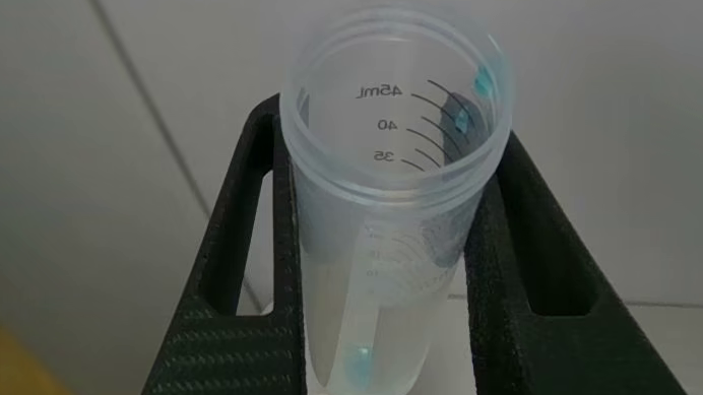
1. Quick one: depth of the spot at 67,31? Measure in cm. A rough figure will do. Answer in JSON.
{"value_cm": 39}
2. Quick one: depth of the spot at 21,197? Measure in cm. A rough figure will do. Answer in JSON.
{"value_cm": 56}
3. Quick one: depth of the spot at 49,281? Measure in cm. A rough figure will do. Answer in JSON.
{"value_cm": 68}
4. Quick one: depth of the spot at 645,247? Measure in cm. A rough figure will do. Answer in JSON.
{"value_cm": 42}
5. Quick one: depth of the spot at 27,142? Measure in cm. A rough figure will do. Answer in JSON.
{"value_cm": 50}
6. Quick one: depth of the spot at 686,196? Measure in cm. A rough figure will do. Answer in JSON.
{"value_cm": 38}
